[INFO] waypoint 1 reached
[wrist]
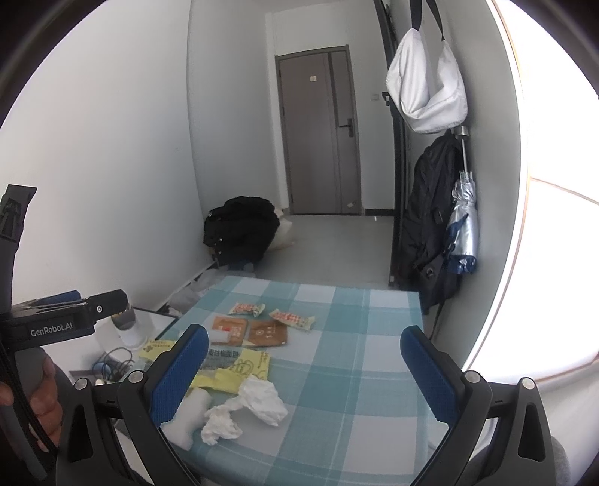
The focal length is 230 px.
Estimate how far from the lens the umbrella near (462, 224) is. 1.3 ft
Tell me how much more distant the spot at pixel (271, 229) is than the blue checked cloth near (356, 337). 3.4 ft
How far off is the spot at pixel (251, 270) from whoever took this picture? 4.9 ft
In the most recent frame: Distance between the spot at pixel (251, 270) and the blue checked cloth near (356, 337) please 4.0 ft
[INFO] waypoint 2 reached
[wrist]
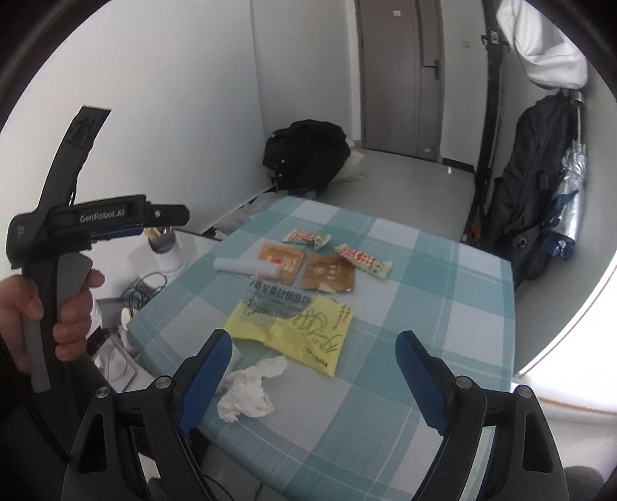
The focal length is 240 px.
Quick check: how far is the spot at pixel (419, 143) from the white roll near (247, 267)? 7.9 ft
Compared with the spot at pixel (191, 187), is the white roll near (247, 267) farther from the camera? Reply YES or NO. NO
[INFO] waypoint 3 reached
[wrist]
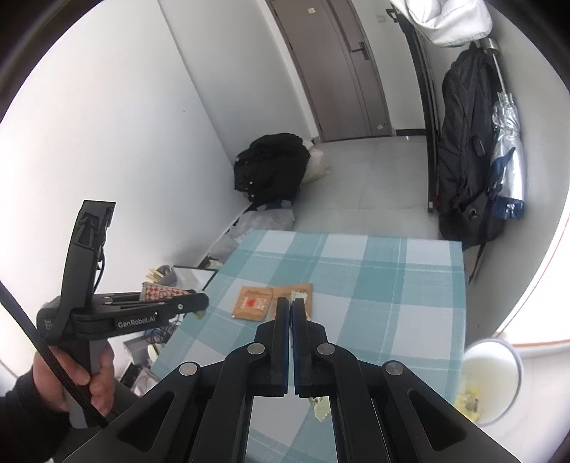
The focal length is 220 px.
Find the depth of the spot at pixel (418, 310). 0.8 ft
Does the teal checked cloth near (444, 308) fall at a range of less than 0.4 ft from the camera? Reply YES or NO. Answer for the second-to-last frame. NO
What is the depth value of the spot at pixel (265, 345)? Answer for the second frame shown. 0.7 ft
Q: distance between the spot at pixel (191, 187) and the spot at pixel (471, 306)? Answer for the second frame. 3.6 ft
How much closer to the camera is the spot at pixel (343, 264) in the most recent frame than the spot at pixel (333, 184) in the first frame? 7.0 ft
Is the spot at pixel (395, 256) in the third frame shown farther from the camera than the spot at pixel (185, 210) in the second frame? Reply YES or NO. YES
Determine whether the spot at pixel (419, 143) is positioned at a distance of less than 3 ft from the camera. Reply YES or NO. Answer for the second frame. NO
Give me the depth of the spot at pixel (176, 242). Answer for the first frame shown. 3.8 ft
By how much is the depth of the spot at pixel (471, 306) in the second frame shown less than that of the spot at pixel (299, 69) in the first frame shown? 5.6 ft
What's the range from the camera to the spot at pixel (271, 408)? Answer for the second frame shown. 0.6 ft
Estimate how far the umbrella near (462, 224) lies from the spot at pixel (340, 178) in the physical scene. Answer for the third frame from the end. 7.2 ft
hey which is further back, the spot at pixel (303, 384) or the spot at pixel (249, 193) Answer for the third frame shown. The spot at pixel (249, 193)
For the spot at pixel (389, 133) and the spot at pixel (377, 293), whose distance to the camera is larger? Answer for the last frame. The spot at pixel (389, 133)
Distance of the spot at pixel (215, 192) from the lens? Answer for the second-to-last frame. 3.5 ft
